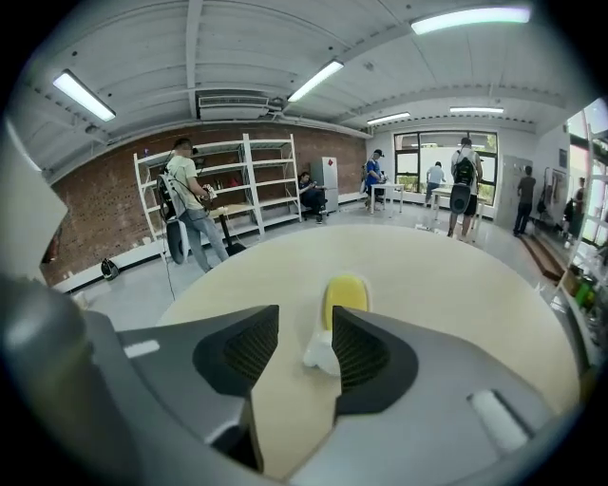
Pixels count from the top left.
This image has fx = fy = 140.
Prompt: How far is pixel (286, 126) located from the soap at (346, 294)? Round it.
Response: 4.4 m.

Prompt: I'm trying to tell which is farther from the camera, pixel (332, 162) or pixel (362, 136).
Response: Pixel (362, 136).

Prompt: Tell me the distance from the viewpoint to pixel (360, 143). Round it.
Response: 5.0 m.

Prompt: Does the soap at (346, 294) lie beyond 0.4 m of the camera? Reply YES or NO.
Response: NO.

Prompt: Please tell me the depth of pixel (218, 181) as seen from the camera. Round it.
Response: 2.4 m.

